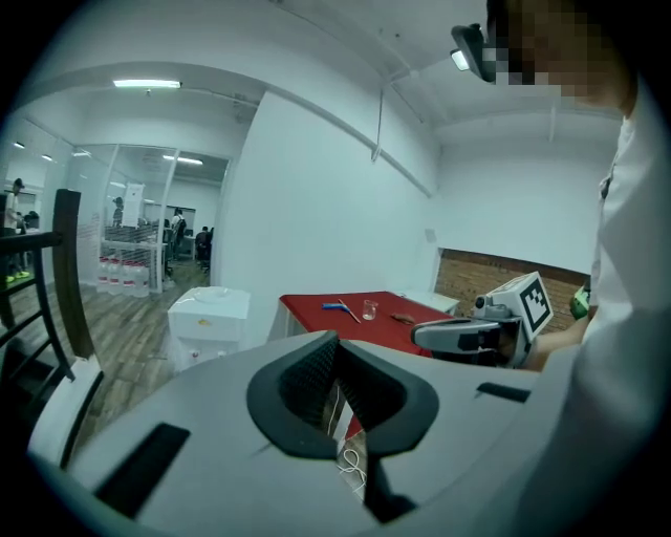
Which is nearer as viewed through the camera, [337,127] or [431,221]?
[337,127]

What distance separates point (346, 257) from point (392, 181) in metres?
0.985

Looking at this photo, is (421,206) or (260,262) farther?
(421,206)

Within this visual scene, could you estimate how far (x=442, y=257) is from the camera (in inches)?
84.30

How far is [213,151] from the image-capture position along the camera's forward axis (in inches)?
72.41

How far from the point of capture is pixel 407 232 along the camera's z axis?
1805 millimetres

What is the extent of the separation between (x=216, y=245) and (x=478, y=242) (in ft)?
12.839

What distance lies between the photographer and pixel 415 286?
2179 millimetres

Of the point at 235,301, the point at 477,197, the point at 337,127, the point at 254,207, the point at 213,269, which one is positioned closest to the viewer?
the point at 235,301

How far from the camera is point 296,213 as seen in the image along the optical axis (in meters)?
1.004

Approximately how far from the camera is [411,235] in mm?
1874

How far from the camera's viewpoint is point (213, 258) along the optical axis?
223.7cm

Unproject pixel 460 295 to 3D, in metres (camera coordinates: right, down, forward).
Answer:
(1.766, 0.424, 1.889)

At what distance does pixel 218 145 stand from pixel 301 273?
2.789 m

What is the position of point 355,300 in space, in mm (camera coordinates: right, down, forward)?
(150, 279, 1233)

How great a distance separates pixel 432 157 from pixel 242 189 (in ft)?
8.318

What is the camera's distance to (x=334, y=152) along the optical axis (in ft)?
3.522
